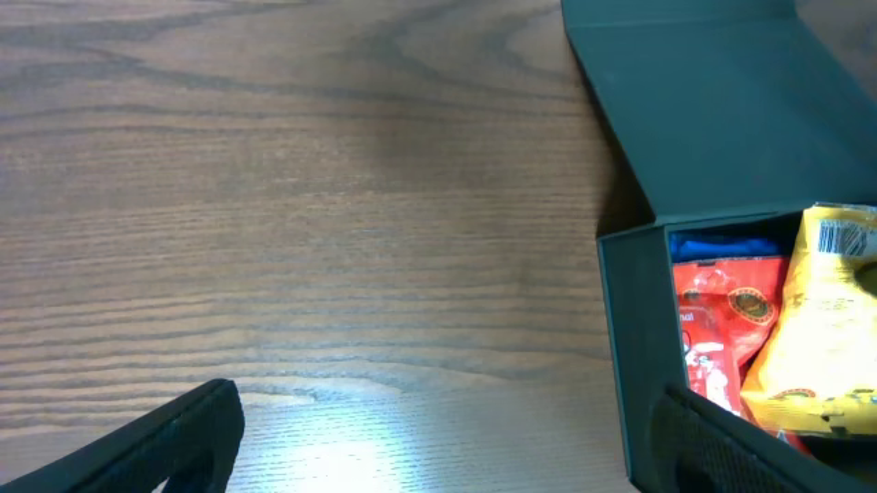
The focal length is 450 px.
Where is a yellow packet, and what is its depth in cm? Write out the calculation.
Pixel: (809, 395)
Endpoints: (809, 208), (809, 432)
Size in the image = 432 - 208 = 224 px
Real size ≈ 14.8 cm
Distance from the camera = focal length × real size / size in the image = 450 × 14.8 / 224 = 29.7 cm
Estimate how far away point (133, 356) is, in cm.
29.5
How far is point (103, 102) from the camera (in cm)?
30.7
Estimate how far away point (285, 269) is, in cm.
31.1
